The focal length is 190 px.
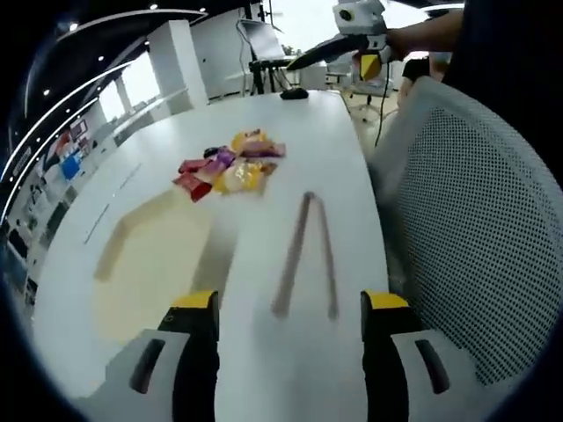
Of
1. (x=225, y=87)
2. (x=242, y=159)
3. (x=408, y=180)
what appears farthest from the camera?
(x=225, y=87)

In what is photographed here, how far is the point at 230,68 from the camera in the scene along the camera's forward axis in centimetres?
331.7

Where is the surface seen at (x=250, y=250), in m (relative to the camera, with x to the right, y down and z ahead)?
(-0.040, 0.039, 0.191)

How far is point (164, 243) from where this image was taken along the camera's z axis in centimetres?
20.0

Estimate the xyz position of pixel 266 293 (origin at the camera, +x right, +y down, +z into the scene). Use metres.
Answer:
(-0.020, 0.073, 0.158)

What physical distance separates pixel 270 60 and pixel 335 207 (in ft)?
2.422

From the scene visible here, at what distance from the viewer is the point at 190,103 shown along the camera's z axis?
309.7 centimetres

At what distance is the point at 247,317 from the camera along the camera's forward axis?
14.4cm

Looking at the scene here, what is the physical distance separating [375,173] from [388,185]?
1.65 inches

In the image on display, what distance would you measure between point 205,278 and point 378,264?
0.176 metres

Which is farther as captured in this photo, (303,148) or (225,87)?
(225,87)

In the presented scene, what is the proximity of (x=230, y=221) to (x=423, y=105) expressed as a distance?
11.39 inches

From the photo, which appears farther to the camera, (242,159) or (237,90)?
(237,90)

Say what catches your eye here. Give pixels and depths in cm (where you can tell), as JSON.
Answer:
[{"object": "shallow pale container", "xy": [149, 264], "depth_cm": 18.1}, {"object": "white table", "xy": [290, 132], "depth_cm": 36.1}, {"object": "white mesh chair", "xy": [475, 237]}]

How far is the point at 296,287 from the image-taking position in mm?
159

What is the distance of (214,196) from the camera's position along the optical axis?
0.256 meters

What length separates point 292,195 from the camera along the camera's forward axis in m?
0.237

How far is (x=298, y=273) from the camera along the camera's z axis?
168 millimetres
